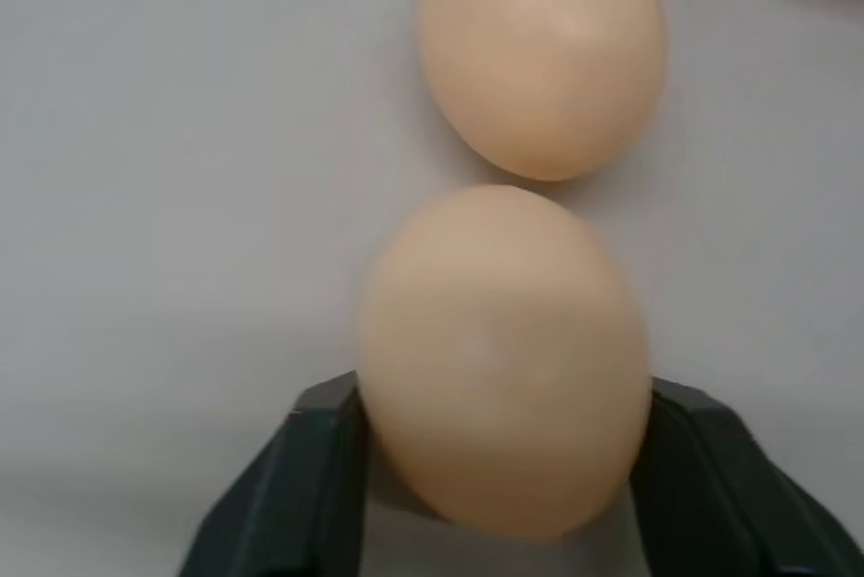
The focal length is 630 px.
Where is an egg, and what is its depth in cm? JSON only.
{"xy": [506, 381], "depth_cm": 7.4}
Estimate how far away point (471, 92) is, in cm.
9.5
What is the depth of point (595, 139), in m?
0.098
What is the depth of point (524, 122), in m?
0.094
